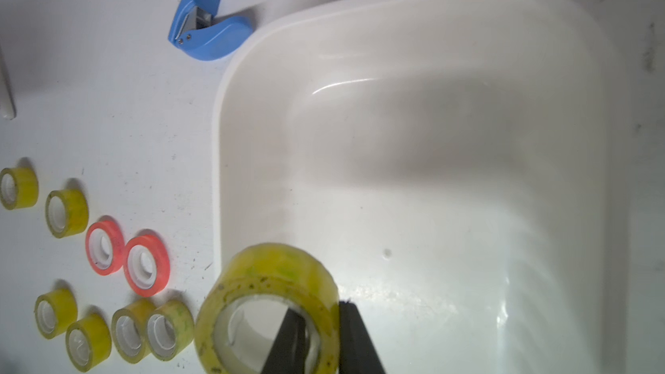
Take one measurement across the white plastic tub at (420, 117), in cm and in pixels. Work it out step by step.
Actual size ≈ 17.9 cm
Edge pixels: (214, 189), (625, 189)
Size in the image = 625 - 214 = 411 px
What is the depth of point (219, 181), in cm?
14.4
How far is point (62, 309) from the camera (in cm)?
30.0
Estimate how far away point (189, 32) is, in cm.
20.0
